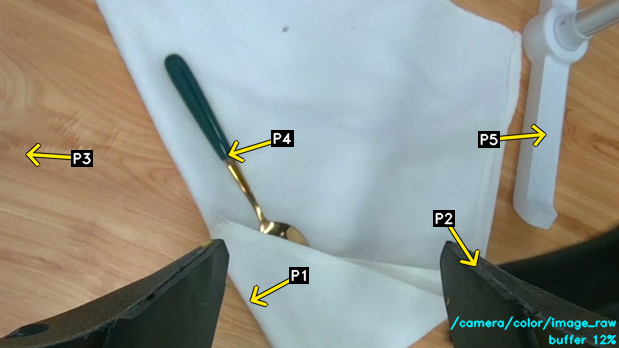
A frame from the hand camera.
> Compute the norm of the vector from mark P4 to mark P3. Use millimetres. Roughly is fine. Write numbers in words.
one hundred thirty-one millimetres
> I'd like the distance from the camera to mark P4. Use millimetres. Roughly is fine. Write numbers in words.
three hundred twenty millimetres
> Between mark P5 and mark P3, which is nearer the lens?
mark P3
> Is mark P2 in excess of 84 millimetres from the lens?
yes
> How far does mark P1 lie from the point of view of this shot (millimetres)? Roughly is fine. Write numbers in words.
two hundred ninety-six millimetres
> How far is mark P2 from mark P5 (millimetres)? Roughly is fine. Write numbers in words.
three hundred twenty millimetres
